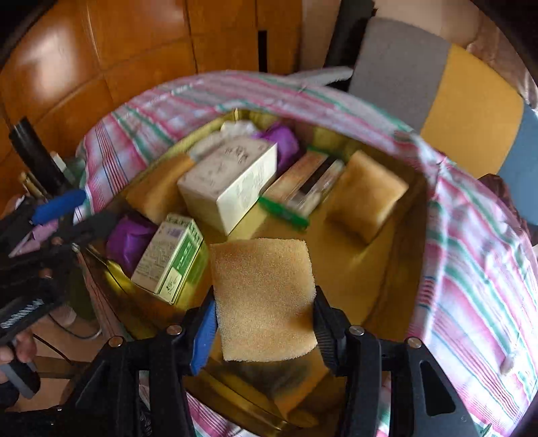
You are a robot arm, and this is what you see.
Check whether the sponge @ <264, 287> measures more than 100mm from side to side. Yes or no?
No

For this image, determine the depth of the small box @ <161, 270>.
From where the picture was taken, the small box @ <161, 270> is about 142mm away.

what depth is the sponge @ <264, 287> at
From the viewpoint of this photo, the sponge @ <264, 287> is 100mm away.

